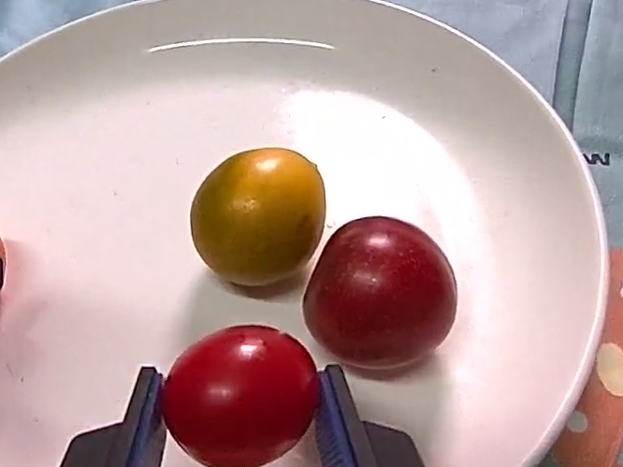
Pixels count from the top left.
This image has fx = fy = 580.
Edge to edge, the red round fruit seen at <242, 393> spans 3.1 cm.
